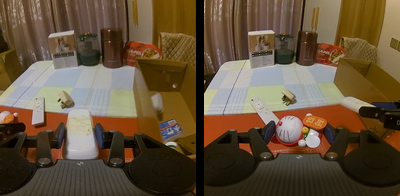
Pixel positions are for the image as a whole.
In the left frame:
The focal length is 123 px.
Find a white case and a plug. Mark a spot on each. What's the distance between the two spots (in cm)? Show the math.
White case: at (80, 135), depth: about 12.4 cm
Plug: at (65, 99), depth: about 38.3 cm
Offset across the image: about 5.5 cm
Depth offset = 38.3 - 12.4 = 25.9 cm
Straight-line distance = sqrt(offset across the image^2 + depth offset^2) = sqrt(5.5^2 + 25.9^2) = 26.5 cm
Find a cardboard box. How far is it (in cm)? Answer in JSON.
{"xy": [179, 101], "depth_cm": 33.7}
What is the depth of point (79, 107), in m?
0.397
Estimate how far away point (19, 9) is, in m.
1.230
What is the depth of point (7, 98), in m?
0.495
